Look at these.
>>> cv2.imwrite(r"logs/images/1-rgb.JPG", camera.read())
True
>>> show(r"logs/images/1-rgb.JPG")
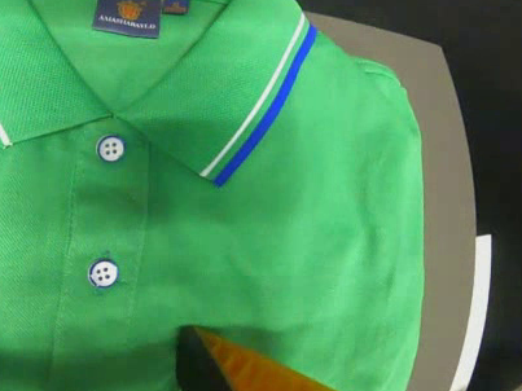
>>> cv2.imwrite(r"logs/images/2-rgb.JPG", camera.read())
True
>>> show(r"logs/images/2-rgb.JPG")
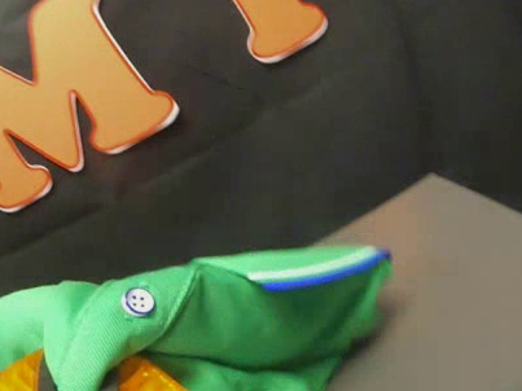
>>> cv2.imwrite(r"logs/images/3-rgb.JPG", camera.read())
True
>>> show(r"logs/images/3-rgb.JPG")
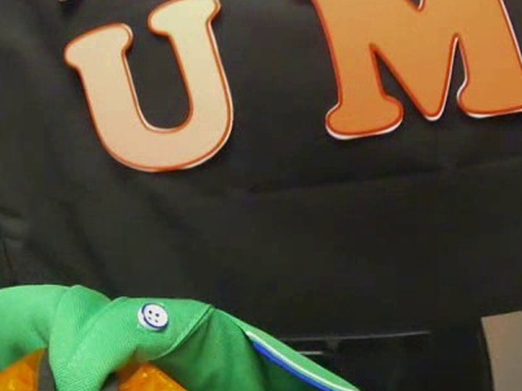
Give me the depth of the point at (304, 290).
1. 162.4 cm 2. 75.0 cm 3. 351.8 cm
2. 75.0 cm
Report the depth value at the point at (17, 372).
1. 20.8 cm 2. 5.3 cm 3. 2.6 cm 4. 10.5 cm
4. 10.5 cm
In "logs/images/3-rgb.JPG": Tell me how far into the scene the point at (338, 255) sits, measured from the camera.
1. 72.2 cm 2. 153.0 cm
1. 72.2 cm
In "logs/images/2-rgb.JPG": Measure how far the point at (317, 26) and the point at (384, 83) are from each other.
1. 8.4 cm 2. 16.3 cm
2. 16.3 cm
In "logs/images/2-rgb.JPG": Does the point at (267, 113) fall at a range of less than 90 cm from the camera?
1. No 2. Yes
2. Yes
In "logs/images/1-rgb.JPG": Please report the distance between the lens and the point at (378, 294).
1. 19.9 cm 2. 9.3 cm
1. 19.9 cm
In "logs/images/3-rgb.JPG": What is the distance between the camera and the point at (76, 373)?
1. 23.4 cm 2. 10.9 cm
2. 10.9 cm
